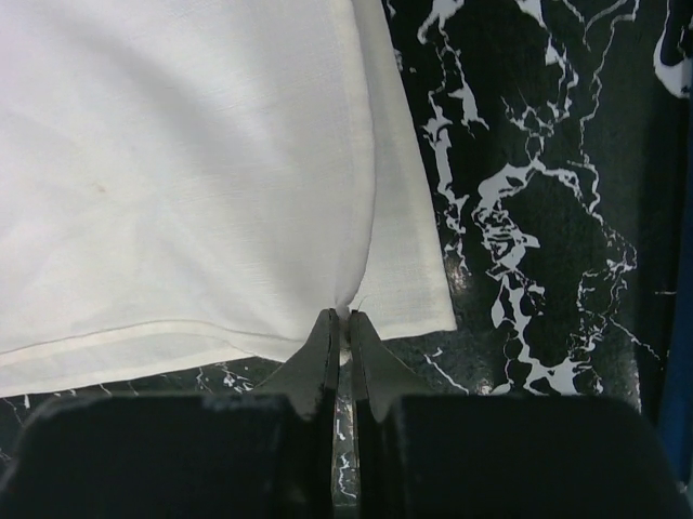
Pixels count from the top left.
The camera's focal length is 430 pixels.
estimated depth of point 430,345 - 236 millimeters
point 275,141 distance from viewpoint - 193 millimeters
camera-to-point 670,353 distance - 205 millimeters
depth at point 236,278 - 222 millimeters
